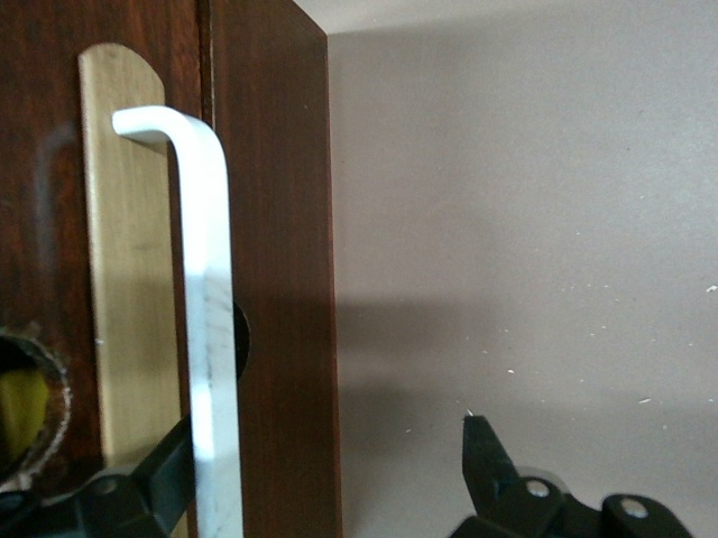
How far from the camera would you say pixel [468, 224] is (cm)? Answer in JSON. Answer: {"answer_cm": 24.6}
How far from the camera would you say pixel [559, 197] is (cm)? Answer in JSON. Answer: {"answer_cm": 22.7}
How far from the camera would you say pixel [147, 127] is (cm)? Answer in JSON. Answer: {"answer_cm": 12.5}
